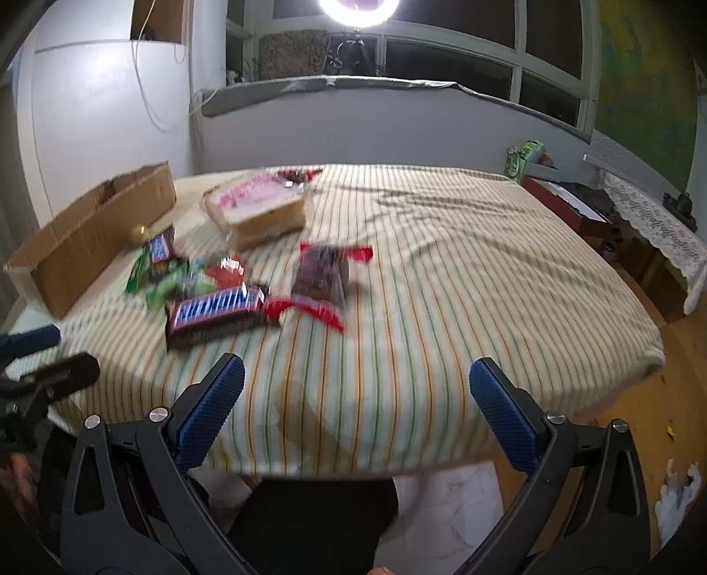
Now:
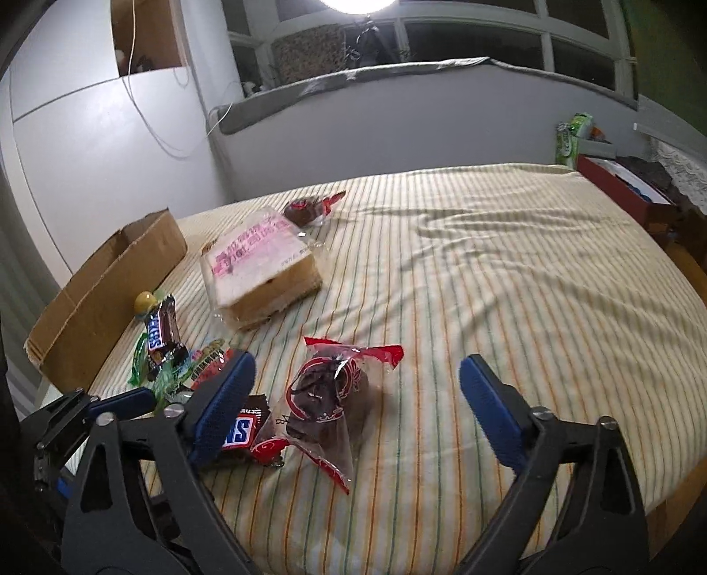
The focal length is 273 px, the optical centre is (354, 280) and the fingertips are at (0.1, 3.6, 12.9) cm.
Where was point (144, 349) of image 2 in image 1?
[145, 261]
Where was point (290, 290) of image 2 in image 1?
[284, 223]
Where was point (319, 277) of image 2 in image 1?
[304, 218]
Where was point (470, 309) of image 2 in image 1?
[416, 244]
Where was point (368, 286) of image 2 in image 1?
[341, 229]
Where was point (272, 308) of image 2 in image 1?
[269, 233]
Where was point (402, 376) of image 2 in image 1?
[370, 274]
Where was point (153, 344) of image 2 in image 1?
[157, 257]
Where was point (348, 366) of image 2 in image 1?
[339, 250]
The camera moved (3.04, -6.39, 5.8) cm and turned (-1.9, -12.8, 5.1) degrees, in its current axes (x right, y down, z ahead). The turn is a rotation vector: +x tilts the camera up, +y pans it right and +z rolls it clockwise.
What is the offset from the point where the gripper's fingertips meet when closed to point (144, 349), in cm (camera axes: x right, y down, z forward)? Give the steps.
Match in image 1: (145, 261)
Lens distortion: too large to triangulate
Depth by eye ≈ 16.3 cm
Right of the camera ≈ -16.6 cm
Down from the camera ≈ 5.5 cm
From the fingertips = (right, down, depth) - fingertips = (-16.6, 5.5, 16.3) - (0.1, 3.6, 12.9) = (-16.7, 1.9, 3.4) cm
Between the fingers? no
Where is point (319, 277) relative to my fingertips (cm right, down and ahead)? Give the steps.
Match in image 1: (304, 218)
Lens distortion: small
Without the rotation = (304, 218) rotated by (1.9, 12.8, -5.1) degrees = (360, 212)
Parallax in y = 212 - 277 = -65 px
Pixels from centre = 212 - 280 = -68 px
Depth = (focal length · move down - pixels from centre · move ahead) / parallax = (273 · (-6.39) - (-68) · 5.8) / (-65) = (-1744.47 - (-394.4)) / (-65) = -1350.07 / (-65) = 20.8 cm
Right of the camera = (x - centre x) · depth / focal length = (319 - 354) · 20.8 / 273 = -2.7 cm
Down from the camera = (y - centre y) · depth / focal length = (277 - 280) · 20.8 / 273 = -0.2 cm
From the fingertips = (right, down, depth) - fingertips = (-2.7, -0.2, 20.8) - (0.1, 3.6, 12.9) = (-2.8, -3.8, 7.9) cm
Between the fingers? no
